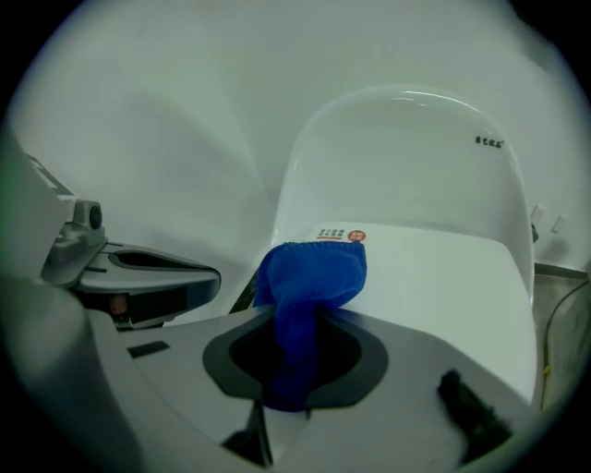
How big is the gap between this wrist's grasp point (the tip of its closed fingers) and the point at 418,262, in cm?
14.1

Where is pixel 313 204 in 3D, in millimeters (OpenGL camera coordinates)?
(24, 46, -204)

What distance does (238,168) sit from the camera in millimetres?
546

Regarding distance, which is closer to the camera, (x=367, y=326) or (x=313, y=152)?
(x=367, y=326)

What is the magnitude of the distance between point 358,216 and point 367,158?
83mm

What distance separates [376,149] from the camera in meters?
0.15

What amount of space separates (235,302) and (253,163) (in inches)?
25.58

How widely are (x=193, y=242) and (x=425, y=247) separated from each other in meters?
0.60

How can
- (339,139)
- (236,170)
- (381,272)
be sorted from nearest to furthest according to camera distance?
(381,272) → (339,139) → (236,170)

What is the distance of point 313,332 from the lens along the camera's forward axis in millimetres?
80

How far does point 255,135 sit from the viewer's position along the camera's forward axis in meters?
0.48

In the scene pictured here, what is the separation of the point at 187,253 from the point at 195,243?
45 mm

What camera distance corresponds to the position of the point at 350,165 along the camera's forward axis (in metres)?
0.17

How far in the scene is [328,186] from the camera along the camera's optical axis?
194 mm

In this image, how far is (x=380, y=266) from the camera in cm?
13.4

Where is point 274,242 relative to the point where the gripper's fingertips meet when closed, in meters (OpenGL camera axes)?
(-0.028, 0.042, -0.103)

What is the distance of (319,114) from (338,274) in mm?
209

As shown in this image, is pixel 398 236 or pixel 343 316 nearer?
pixel 343 316

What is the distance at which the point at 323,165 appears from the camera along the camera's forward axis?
0.18m

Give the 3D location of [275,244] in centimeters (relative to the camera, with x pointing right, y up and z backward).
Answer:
(-3.4, -1.4, -20.9)

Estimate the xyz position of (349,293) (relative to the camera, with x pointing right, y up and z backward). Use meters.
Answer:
(0.038, -0.043, -0.095)

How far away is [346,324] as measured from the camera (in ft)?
0.22

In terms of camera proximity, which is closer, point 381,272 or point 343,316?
point 343,316

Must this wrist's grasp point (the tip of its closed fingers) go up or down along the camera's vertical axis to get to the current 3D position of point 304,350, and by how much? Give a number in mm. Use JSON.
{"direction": "down", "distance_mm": 23}

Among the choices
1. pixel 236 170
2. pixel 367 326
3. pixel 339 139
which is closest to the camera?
pixel 367 326

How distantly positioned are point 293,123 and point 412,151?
1.370ft

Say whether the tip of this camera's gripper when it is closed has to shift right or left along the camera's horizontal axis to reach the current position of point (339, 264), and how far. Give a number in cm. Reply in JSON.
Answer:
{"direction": "right", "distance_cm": 3.7}
